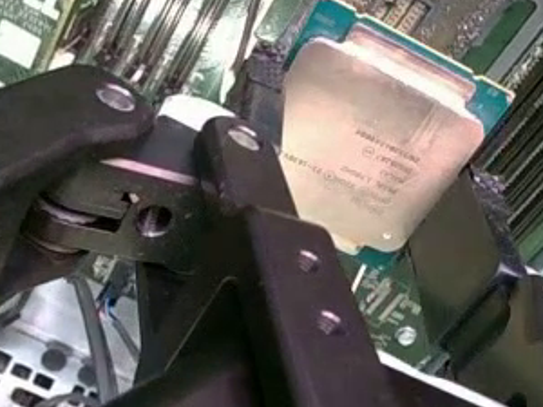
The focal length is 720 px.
Q1. What depth does the camera see the cpu @ (381,132) at?
[a] 60.0 cm
[b] 29.4 cm
[c] 14.4 cm
[d] 7.1 cm
A1. [c] 14.4 cm

Q2. How far from the cpu @ (381,132) is pixel (263,192)?
[a] 5.2 cm
[b] 8.8 cm
[c] 3.1 cm
A2. [a] 5.2 cm

Q3. Range to pixel (152,297)?
[a] 6.0 cm
[b] 10.8 cm
A3. [b] 10.8 cm

Q4. How far away from the viewer does pixel (123,210) sit?
[a] 10.4 cm
[b] 16.1 cm
A4. [a] 10.4 cm

